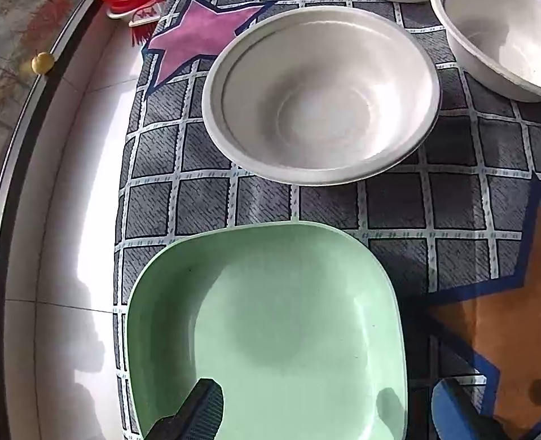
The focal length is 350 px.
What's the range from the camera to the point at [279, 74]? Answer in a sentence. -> The point at [279, 74] sits about 24.2 centimeters away.
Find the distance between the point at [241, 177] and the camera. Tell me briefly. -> Roughly 24.6 centimeters.
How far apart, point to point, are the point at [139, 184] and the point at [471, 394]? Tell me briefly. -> Approximately 28.6 centimeters.
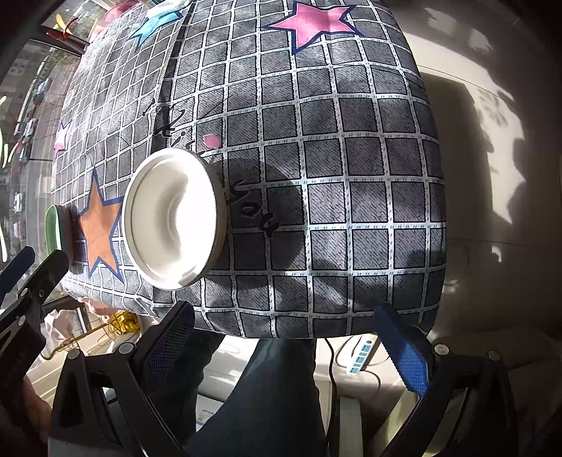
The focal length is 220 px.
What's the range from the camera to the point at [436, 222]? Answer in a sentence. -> The point at [436, 222] sits about 17.1 centimeters away.
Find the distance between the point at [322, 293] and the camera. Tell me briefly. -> Roughly 20.3 centimeters.
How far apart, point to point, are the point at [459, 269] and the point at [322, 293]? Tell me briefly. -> Approximately 74.5 centimeters.
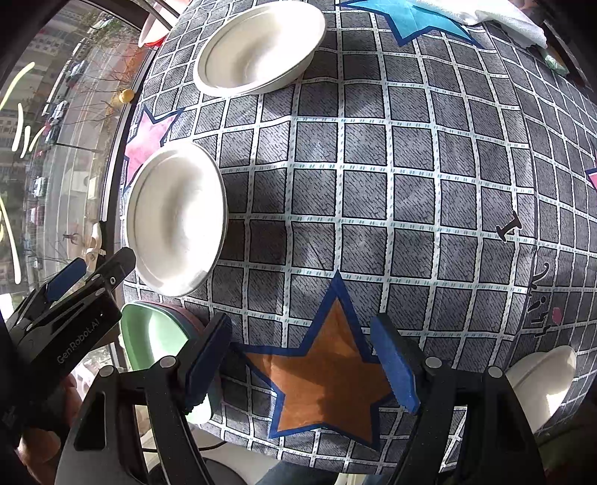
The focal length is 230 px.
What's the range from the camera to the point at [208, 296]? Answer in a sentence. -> The point at [208, 296] sits about 21.5 centimeters away.
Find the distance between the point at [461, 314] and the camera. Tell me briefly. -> Roughly 15.5 centimeters.
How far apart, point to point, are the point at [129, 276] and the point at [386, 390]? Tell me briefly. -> Approximately 32.9 centimeters.
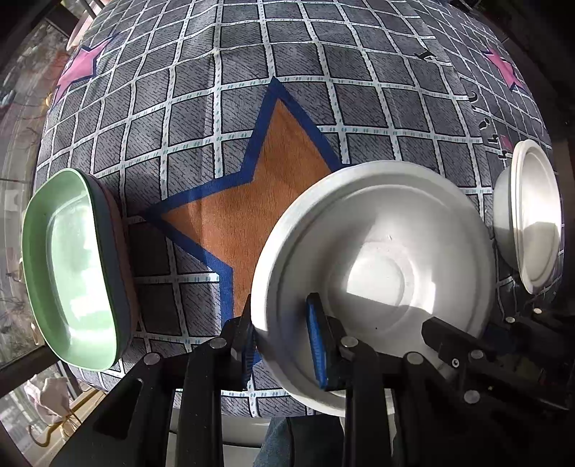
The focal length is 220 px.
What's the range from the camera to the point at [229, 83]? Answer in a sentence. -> The point at [229, 83] sits about 15.6 centimeters away.
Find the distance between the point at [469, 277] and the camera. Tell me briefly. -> Roughly 9.9 centimeters.
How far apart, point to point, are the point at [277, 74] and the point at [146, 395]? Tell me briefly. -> Approximately 23.2 centimeters.
